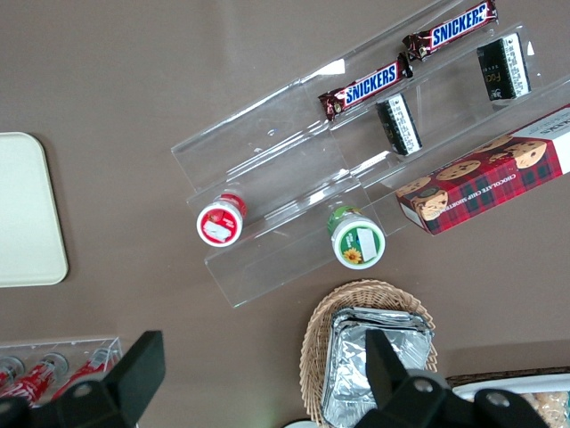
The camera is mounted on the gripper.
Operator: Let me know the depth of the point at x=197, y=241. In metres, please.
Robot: 0.603 m or so.
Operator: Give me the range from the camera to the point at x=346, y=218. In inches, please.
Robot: Depth: 15.2 in.
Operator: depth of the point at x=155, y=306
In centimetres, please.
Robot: 63.1 cm or so.
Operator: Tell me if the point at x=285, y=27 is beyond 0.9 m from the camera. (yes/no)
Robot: No.
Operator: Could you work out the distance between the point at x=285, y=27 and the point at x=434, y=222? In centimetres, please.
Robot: Straight line: 36.2 cm.
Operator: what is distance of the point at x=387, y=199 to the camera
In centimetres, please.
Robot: Around 49.3 cm.
